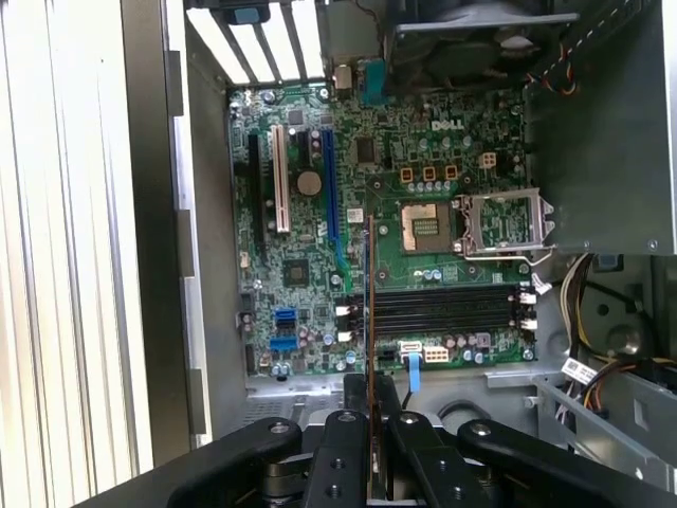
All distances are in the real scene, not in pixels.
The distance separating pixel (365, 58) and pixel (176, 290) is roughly 23 cm.
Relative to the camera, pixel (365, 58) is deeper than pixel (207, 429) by 11 cm.
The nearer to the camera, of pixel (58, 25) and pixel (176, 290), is pixel (176, 290).
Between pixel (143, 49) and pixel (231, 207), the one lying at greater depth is pixel (231, 207).
